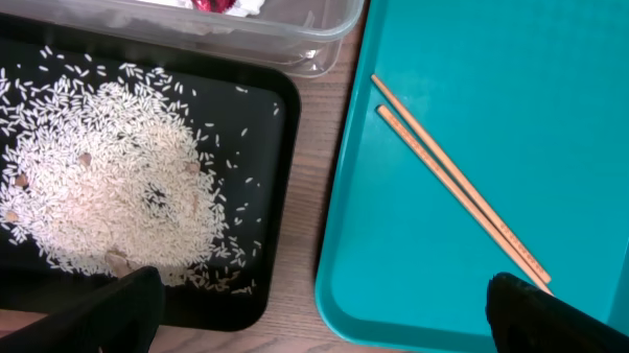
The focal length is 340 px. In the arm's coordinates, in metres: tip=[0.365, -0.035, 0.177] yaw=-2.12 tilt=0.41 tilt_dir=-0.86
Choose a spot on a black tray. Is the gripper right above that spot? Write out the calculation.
Black tray: pixel (275, 185)
Spot straight below the gripper: (296, 191)
Offset right in the image ≈ -0.017 m
Offset up in the image ≈ 0.006 m
Image right, in the arm's axes = (cos(yaw), sin(yaw)) = (cos(-2.12), sin(-2.12)) = (-0.522, -0.853)
Image up, in the arm's axes = (-sin(yaw), cos(yaw)) = (0.853, -0.522)
Move = offset right · image right + offset up · image up = -0.017 · (-0.522, -0.853) + 0.006 · (0.853, -0.522) = (0.014, 0.011) m
Target = tip + move = (0.365, -0.035) + (0.014, 0.011) = (0.379, -0.024) m
Distance to move = √(0.014² + 0.011²) = 0.018 m
Lined up (within 0.02 m)? 0.018 < 0.02, so yes
